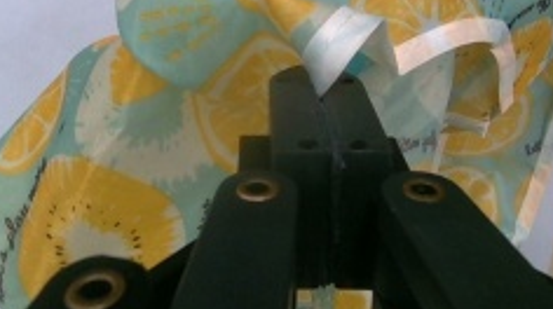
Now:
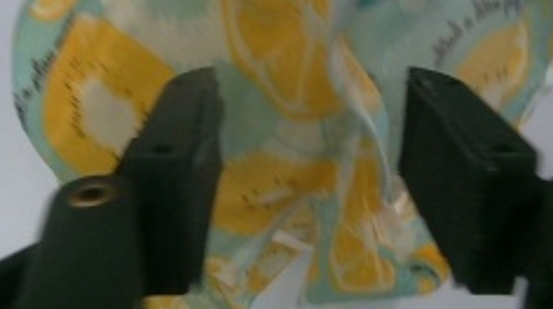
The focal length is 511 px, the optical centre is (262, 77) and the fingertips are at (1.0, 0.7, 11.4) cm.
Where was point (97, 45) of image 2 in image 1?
[76, 185]
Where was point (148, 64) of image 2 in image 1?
[133, 191]
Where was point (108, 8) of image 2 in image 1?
[85, 144]
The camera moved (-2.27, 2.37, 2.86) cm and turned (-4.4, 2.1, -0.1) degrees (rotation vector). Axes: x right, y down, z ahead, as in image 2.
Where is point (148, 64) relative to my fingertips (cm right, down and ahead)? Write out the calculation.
In image 1: (133, 191)
Lens distortion: small
With the camera's turn undone = (133, 191) rotated by (4.4, -2.1, 0.1) degrees = (115, 151)
Shift in y = 151 − 64 = 87 px
Pixels from centre = 151 − 77 = 74 px
Depth = (focal length × move down − pixels from centre × move ahead) / shift = (511 × 2.37 − 74 × 2.86) / 87 = (1211.07 − 211.64) / 87 = 999.43 / 87 = 11.5 cm
Right of the camera = (x − centre x) × depth / focal length = (148 − 262) × 11.5 / 511 = -2.6 cm
Down from the camera = (y − centre y) × depth / focal length = (64 − 77) × 11.5 / 511 = -0.3 cm
From the fingertips = (right, down, depth) − fingertips = (-2.6, -0.3, 11.5) − (1.0, 0.7, 11.4) = (-3.6, -1.0, 0.1) cm
Between the fingers? maybe
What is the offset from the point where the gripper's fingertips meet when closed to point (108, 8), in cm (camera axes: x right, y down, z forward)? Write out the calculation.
In image 1: (85, 144)
Lens distortion: small
With the camera's turn undone = (85, 144) rotated by (4.4, -2.1, 0.1) degrees = (65, 105)
Shift in y = 105 − 8 = 97 px
Pixels from centre = 105 − 77 = 28 px
Depth = (focal length × move down − pixels from centre × move ahead) / shift = (511 × 2.37 − 28 × 2.86) / 97 = (1211.07 − 80.08) / 97 = 1130.99 / 97 = 11.7 cm
Right of the camera = (x − centre x) × depth / focal length = (108 − 262) × 11.7 / 511 = -3.5 cm
Down from the camera = (y − centre y) × depth / focal length = (8 − 77) × 11.7 / 511 = -1.6 cm
From the fingertips = (right, down, depth) − fingertips = (-3.5, -1.6, 11.7) − (1.0, 0.7, 11.4) = (-4.5, -2.3, 0.3) cm
Between the fingers? no
